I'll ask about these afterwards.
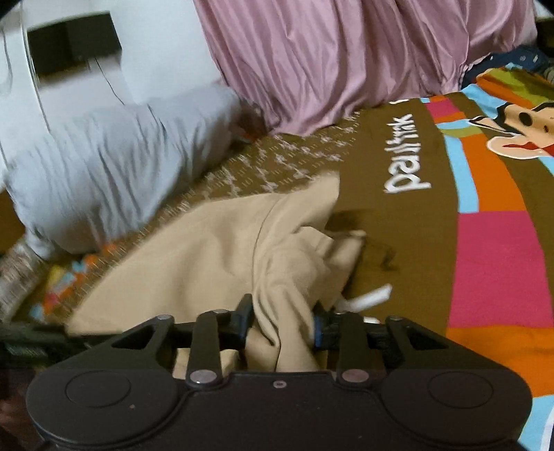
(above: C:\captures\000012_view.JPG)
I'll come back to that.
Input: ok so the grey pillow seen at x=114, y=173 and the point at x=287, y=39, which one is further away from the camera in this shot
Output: the point at x=287, y=39
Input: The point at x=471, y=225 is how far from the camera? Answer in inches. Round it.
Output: approximately 8 inches
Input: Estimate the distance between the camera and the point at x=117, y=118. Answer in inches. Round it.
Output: approximately 28 inches
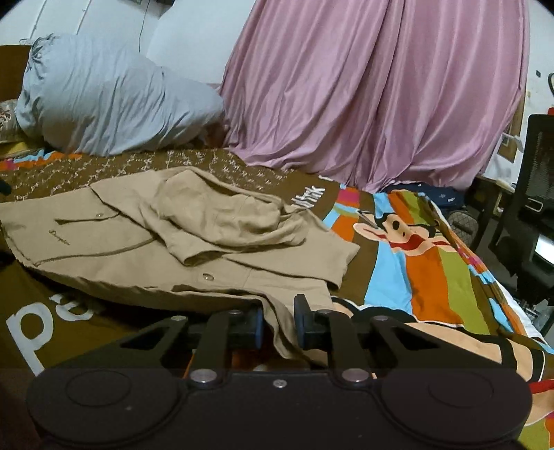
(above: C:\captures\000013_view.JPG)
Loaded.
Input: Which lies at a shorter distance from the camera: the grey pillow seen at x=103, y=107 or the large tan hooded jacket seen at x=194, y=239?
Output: the large tan hooded jacket
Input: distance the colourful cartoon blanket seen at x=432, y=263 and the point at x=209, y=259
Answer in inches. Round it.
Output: approximately 18 inches
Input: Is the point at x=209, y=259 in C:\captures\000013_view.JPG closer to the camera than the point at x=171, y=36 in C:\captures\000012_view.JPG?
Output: yes
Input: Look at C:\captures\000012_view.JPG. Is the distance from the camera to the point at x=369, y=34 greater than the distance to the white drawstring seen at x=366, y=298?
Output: yes
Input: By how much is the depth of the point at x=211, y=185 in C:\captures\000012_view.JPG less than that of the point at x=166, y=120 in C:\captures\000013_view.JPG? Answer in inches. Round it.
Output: 7 inches
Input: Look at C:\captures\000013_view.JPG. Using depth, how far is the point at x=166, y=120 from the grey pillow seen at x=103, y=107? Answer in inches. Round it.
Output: approximately 11 inches
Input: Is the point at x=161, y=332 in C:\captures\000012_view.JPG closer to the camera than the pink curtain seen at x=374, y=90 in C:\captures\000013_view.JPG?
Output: yes
